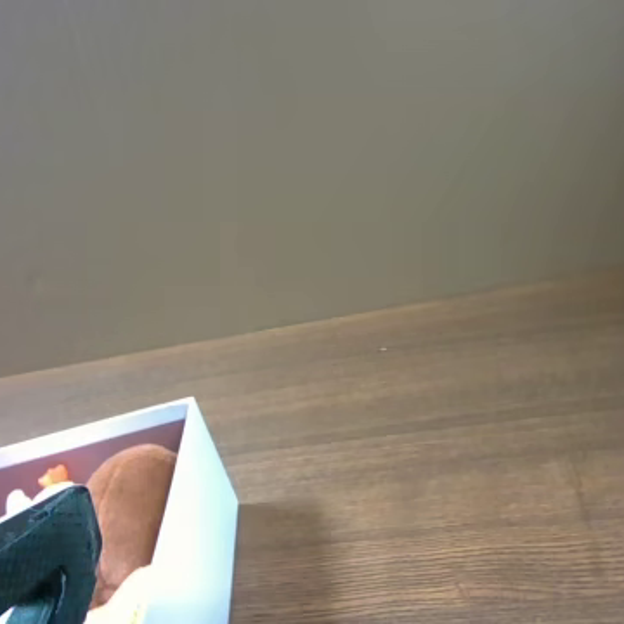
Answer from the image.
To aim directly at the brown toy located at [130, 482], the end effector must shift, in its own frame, down.
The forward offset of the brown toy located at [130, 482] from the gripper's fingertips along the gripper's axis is 16.4 centimetres.
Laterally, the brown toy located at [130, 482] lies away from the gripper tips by 13.6 centimetres to the left.
